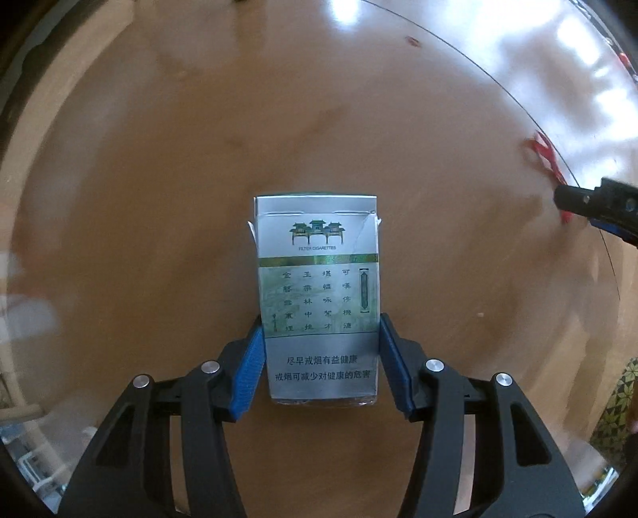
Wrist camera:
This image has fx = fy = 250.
**Edge to edge, how wide is the white-and-green wrapper @ (318, 243)?
1) 54 millimeters
2) 28 millimeters**
1) 54 millimeters

**What's the depth to the white-and-green wrapper @ (318, 243)?
1) 14 millimeters
2) 108 millimeters
3) 28 millimeters
4) 55 millimeters**
2) 108 millimeters

